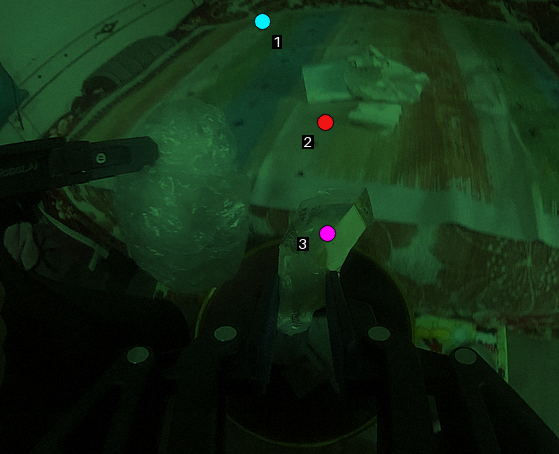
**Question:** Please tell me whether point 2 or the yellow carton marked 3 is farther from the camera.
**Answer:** Point 2.

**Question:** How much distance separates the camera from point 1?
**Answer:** Roughly 835mm.

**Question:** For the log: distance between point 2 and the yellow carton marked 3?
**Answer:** Roughly 300mm.

